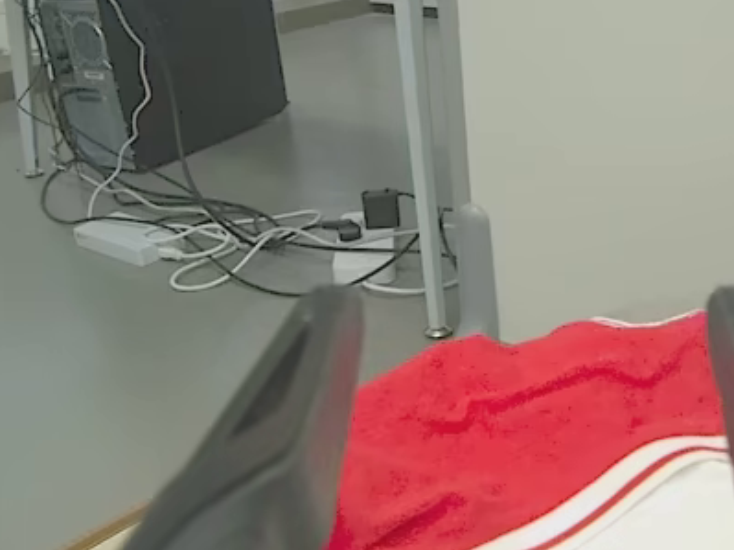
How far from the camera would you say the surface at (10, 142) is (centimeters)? 244.4 cm
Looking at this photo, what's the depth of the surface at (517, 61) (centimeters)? 87.0 cm
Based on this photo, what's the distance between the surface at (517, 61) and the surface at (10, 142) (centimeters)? 187.5 cm
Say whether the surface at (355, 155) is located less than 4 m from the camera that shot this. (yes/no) yes
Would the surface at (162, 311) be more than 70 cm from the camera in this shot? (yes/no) yes
